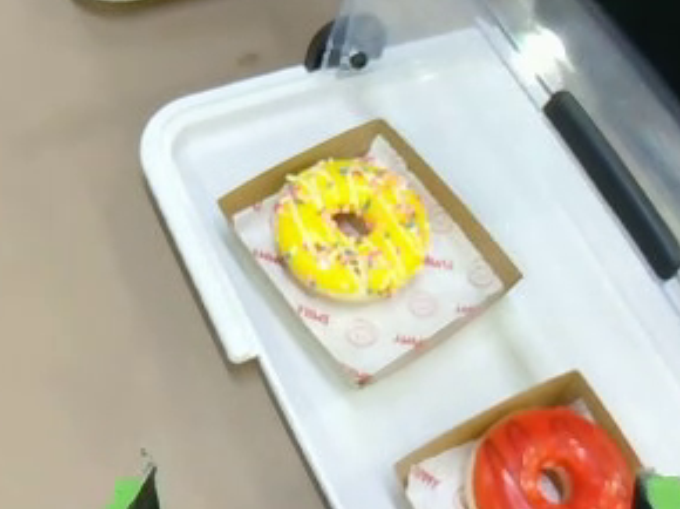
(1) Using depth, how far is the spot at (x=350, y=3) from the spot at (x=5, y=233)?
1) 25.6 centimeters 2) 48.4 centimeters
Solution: 1)
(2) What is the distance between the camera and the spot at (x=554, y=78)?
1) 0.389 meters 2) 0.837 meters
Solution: 1)
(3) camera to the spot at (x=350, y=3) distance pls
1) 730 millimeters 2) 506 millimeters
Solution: 2)
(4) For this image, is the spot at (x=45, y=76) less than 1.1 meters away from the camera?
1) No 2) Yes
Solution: 2)
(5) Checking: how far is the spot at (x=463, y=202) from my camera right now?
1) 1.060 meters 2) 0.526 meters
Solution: 2)
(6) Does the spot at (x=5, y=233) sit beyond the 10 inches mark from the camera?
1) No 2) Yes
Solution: 2)
